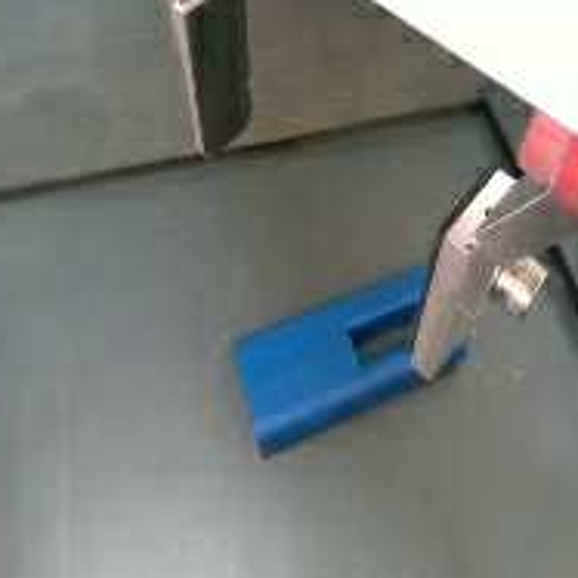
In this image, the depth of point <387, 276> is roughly 24.8 centimetres.
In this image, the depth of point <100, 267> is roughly 25.1 centimetres.
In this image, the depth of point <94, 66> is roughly 25.9 centimetres.
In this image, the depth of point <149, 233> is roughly 26.0 centimetres.
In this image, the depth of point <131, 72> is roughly 26.2 centimetres.
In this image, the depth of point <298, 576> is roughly 18.6 centimetres.
